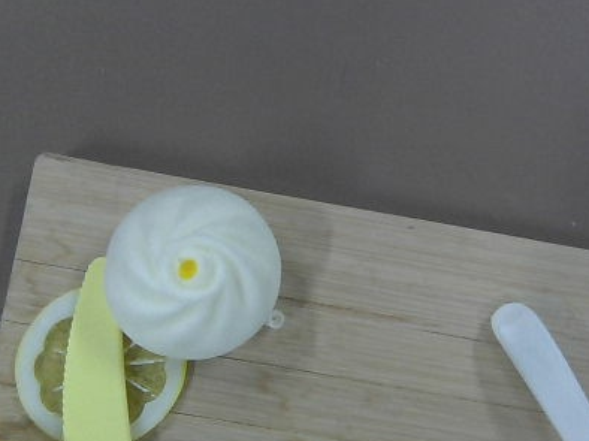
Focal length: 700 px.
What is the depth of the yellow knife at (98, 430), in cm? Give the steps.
Physical size ≈ 2.2 cm
Endpoints: (64, 435), (128, 426)
Size in pixels = √((128 − 64)² + (435 − 426)²) = 65 px
Distance from the camera = focal length × physical size / size in pixels = 700 × 2.2 / 65 = 23.7 cm
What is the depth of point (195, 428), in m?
0.26
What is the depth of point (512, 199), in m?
0.28
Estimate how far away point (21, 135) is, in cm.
27.3
